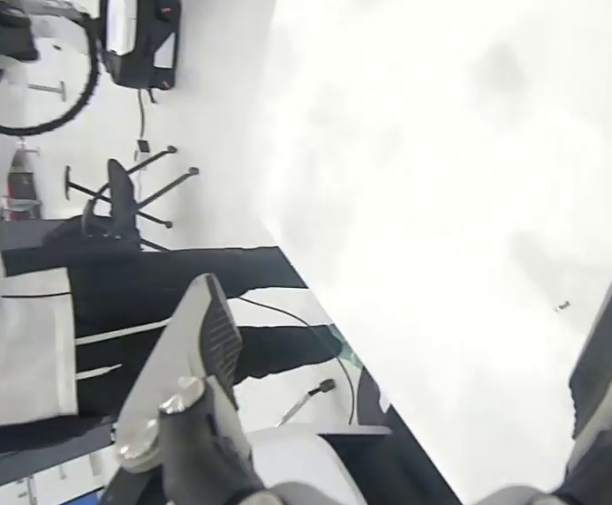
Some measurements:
The scene depth at the surface at x=173, y=79 is 295.4 cm.
Relative to the camera, the surface at x=565, y=116 sits at a depth of 21.5 cm.
The nearer to the camera, of the surface at x=484, y=249 and the surface at x=378, y=53, is the surface at x=484, y=249.
The surface at x=493, y=155 sits 26.1 cm from the camera.
